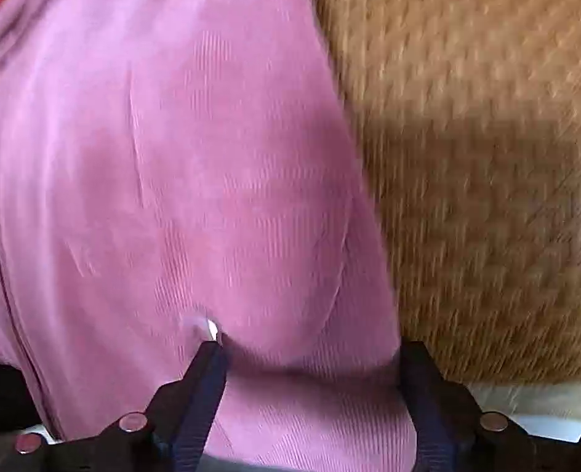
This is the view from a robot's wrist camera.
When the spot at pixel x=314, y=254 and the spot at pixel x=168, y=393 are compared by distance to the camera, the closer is the spot at pixel x=168, y=393.
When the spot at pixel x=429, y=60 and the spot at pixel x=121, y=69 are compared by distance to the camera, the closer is the spot at pixel x=429, y=60.
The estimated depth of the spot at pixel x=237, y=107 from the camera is 12.4cm.
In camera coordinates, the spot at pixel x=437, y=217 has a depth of 11.5cm.
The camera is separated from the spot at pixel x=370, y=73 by 12.3cm.
